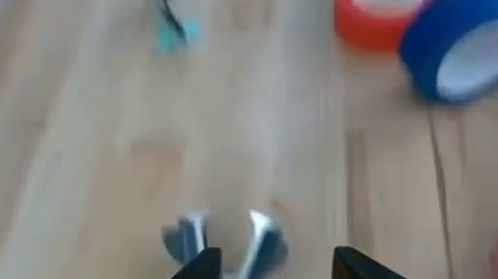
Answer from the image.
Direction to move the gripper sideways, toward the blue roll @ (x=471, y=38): right.
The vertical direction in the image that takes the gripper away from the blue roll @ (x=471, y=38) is down.
